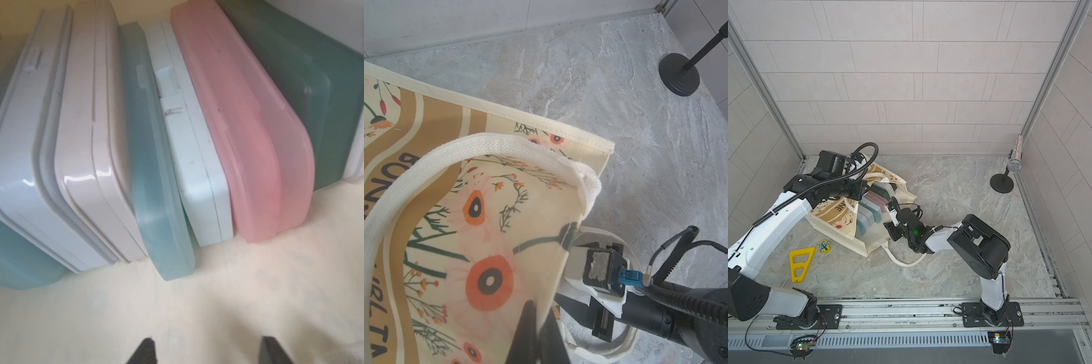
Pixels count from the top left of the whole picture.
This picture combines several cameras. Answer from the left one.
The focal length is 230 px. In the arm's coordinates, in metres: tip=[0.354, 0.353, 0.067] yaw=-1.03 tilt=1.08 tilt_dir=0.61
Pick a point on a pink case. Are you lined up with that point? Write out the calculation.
Pink case: pixel (248, 140)
Where the gripper would land if lowered straight down: (218, 358)
Error right in the picture ≈ 0.022 m
Error up in the picture ≈ 0.084 m
Picture right, in the arm's axes = (cos(yaw), sin(yaw)) = (cos(-1.03), sin(-1.03)) = (0.515, -0.857)
Picture up, in the arm's axes = (-sin(yaw), cos(yaw)) = (0.857, 0.515)
Move = error right · picture right + error up · picture up = 0.022 · (0.515, -0.857) + 0.084 · (0.857, 0.515) = (0.083, 0.024) m
New position = tip + move = (0.354, 0.353) + (0.083, 0.024) = (0.437, 0.377) m
Distance to move = √(0.083² + 0.024²) = 0.086 m
Lined up (within 0.02 m)? 0.086 ≥ 0.02, so no
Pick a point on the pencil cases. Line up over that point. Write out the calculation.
Pencil cases: pixel (198, 157)
Where the gripper would land if lowered straight down: (218, 358)
Error right in the picture ≈ -0.006 m
Error up in the picture ≈ 0.084 m
Picture right, in the arm's axes = (cos(yaw), sin(yaw)) = (cos(-1.03), sin(-1.03)) = (0.515, -0.857)
Picture up, in the arm's axes = (-sin(yaw), cos(yaw)) = (0.857, 0.515)
Move = error right · picture right + error up · picture up = -0.006 · (0.515, -0.857) + 0.084 · (0.857, 0.515) = (0.069, 0.048) m
New position = tip + move = (0.354, 0.353) + (0.069, 0.048) = (0.423, 0.401) m
Distance to move = √(0.069² + 0.048²) = 0.084 m
Lined up already (within 0.02 m)? 0.084 ≥ 0.02, so no
